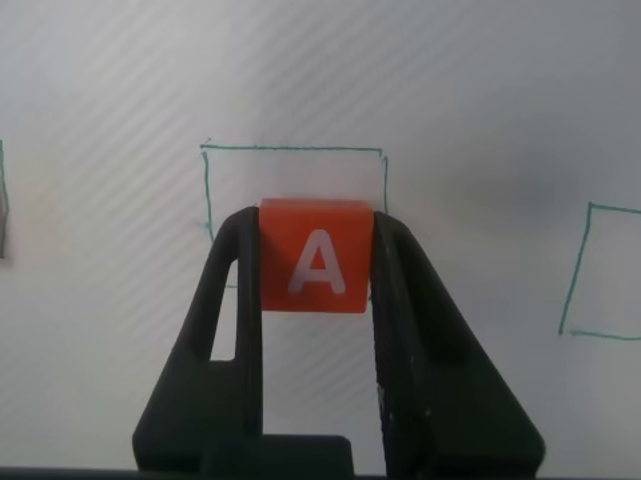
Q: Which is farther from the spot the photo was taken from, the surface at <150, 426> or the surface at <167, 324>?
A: the surface at <167, 324>
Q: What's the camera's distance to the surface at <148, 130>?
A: 5.1 in
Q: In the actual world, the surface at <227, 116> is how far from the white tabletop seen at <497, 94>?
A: 3.2 in
